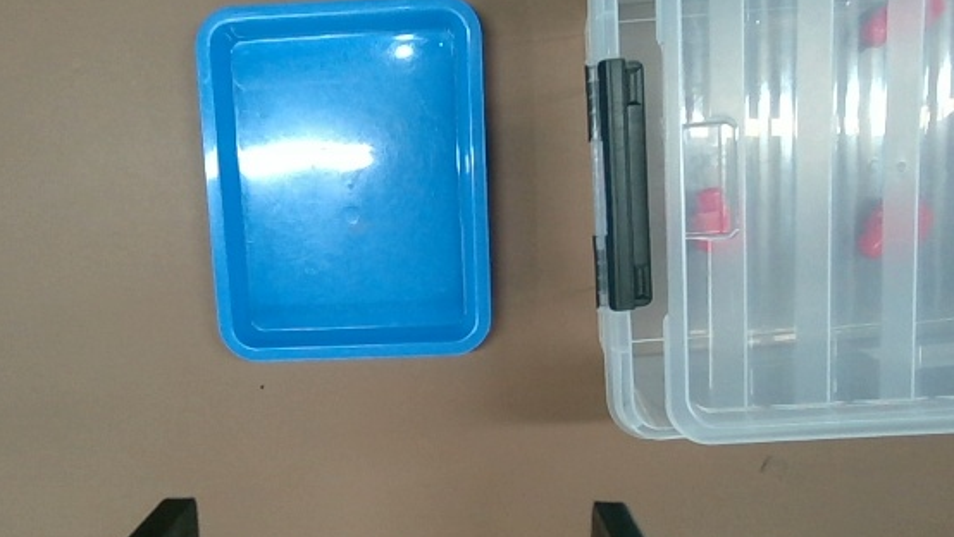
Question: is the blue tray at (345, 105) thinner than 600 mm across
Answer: Yes

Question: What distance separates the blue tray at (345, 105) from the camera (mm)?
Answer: 640 mm

